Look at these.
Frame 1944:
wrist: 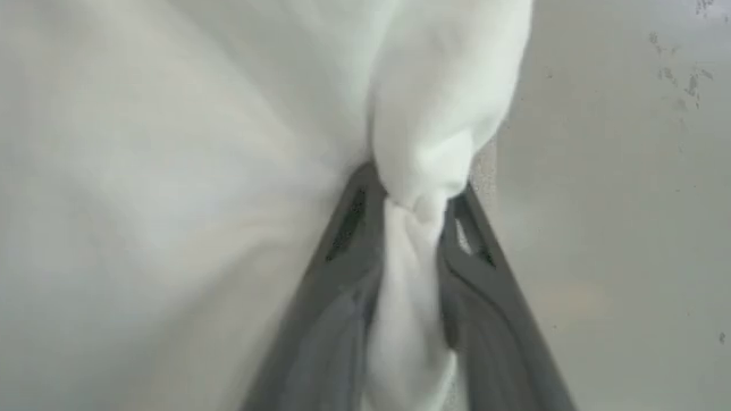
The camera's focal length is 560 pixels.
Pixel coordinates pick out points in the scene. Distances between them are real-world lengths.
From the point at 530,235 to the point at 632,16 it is 15.8 inches.
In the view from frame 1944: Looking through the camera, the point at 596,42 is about 31.1 inches away.
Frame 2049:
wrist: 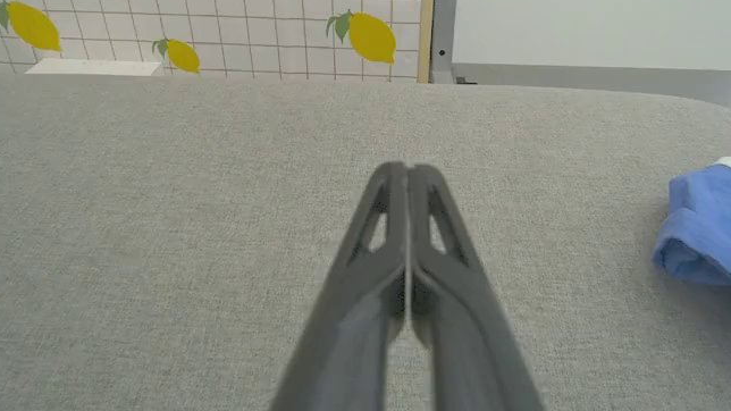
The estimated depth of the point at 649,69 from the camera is 42.9 inches.
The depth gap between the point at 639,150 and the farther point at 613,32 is 26.7 inches.
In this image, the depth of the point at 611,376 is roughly 9.2 inches.
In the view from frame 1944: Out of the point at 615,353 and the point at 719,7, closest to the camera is the point at 615,353.
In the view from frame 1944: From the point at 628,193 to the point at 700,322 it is 11.0 inches.
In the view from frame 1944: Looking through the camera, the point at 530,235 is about 28.9 inches away.
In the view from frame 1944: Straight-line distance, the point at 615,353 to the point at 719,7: 25.4 inches.
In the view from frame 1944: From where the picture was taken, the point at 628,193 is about 32.6 inches away.
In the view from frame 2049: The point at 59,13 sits 36.9 inches from the camera.
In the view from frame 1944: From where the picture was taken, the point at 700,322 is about 36.4 inches away.
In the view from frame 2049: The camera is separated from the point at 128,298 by 10.3 inches.
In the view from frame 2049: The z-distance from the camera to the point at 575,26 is 41.4 inches.
